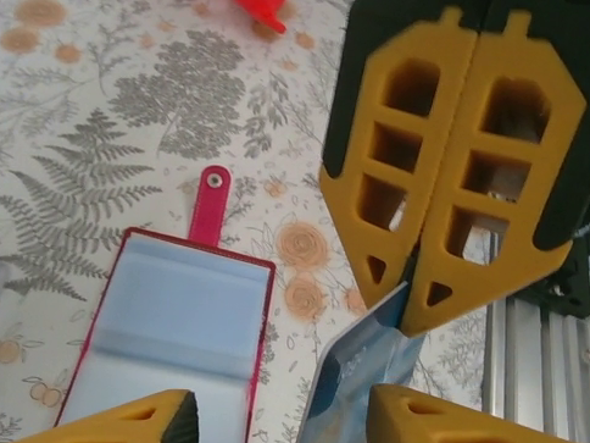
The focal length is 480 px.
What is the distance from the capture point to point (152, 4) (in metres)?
0.449

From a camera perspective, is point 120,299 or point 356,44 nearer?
point 356,44

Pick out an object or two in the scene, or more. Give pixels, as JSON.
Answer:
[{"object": "card", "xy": [355, 410]}]

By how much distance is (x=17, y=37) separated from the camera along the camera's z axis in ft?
1.256

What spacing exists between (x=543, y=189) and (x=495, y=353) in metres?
0.298

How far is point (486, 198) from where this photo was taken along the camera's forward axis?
0.092 meters

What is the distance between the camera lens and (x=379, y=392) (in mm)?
86

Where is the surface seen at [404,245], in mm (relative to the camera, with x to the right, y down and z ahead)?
(23, 5, 101)

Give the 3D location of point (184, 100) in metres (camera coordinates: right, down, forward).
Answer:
(-0.091, -0.100, 0.395)

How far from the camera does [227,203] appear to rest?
35.3 centimetres

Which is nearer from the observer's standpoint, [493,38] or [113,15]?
[493,38]

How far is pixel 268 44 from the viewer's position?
463 millimetres

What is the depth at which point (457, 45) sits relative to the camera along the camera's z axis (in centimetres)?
8.8

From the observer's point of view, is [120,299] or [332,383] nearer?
[332,383]

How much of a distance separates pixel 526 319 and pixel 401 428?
0.343 m

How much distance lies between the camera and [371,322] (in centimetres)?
9.0

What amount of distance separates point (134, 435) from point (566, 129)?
0.279ft

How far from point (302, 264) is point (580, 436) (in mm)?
223
